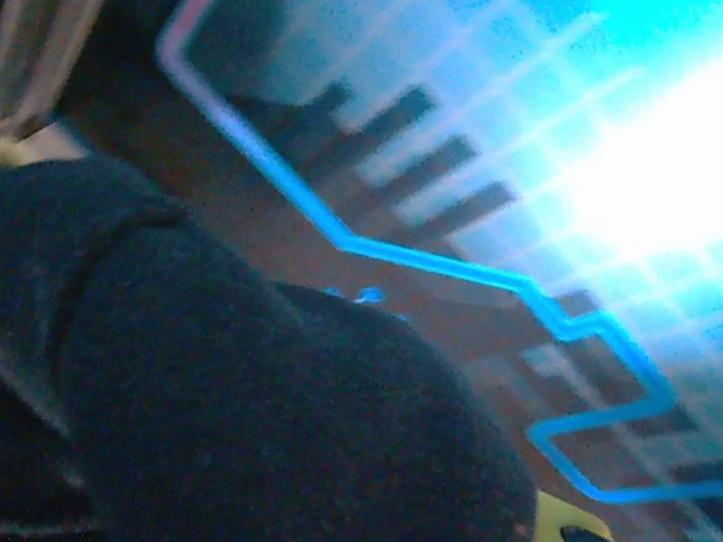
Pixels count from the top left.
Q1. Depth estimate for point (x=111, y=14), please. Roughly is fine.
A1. 407 millimetres

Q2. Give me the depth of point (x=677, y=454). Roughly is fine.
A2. 483 millimetres

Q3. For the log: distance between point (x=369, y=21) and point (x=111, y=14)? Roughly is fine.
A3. 210 millimetres

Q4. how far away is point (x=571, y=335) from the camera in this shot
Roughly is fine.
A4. 442 millimetres

